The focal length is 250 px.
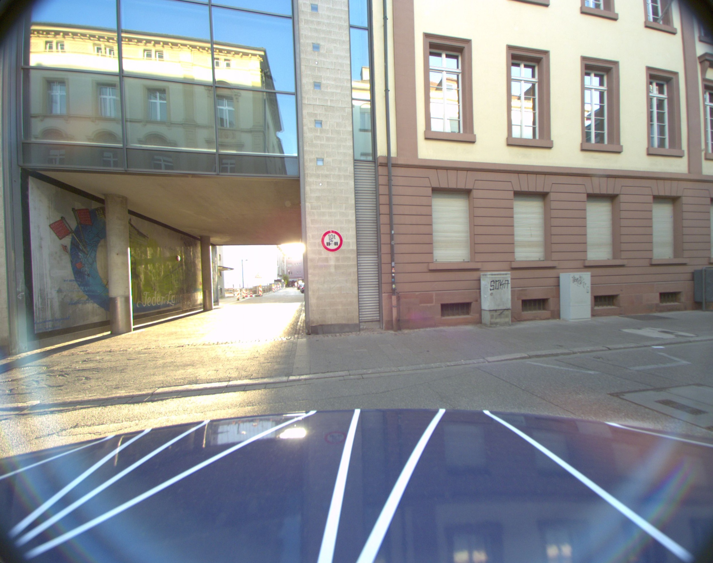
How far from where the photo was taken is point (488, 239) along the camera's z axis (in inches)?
291

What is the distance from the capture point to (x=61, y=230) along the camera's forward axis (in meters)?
6.57

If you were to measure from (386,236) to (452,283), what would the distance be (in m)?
2.37

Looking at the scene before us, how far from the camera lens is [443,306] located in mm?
7084

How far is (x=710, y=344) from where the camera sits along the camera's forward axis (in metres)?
5.62

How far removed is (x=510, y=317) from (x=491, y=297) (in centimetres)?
84

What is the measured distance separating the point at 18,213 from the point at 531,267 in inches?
516

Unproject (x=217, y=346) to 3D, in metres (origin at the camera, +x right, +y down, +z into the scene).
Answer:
(-3.54, 1.57, 6.30)

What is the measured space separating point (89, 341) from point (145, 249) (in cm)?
403

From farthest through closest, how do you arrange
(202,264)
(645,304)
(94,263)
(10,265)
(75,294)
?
(202,264) → (645,304) → (94,263) → (75,294) → (10,265)

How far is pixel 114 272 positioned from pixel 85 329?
1.76m

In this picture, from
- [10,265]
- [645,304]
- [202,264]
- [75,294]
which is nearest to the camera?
[10,265]

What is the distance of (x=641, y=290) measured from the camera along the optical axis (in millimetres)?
8411

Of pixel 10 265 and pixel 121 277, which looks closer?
pixel 10 265

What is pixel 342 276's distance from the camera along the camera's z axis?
6700 millimetres

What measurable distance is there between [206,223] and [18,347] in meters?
6.75

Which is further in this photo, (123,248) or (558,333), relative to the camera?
(123,248)

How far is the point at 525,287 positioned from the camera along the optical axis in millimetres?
7639

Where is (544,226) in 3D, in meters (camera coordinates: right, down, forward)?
(5.94, -1.83, 7.98)

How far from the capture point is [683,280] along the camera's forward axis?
8.79m

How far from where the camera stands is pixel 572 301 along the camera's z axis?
7.51 metres

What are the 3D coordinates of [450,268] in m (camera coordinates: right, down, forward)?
(2.63, -0.43, 7.15)

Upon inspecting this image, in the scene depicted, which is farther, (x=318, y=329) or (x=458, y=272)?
(x=458, y=272)
